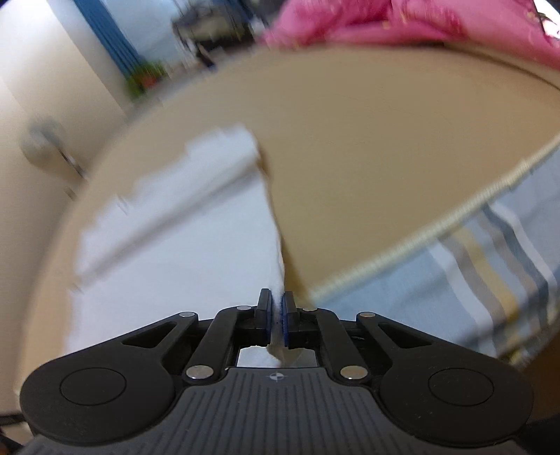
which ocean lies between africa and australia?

the indian ocean lies between africa and australia.

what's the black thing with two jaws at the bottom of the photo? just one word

gripper

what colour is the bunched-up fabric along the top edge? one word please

pink

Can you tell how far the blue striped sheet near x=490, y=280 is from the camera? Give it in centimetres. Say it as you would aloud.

eighteen centimetres

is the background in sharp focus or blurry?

pretty blurry

